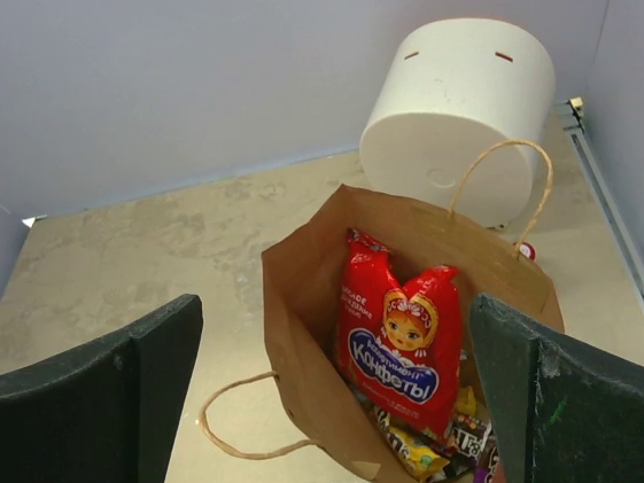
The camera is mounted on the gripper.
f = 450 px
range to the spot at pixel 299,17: 67.3 centimeters
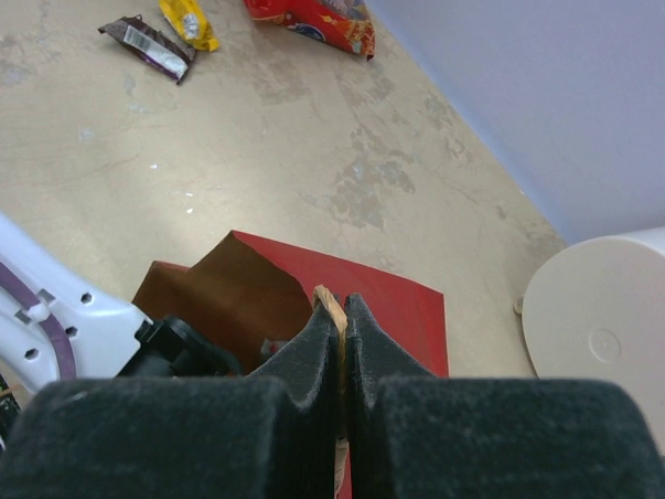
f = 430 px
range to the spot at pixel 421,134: 67.8 centimeters
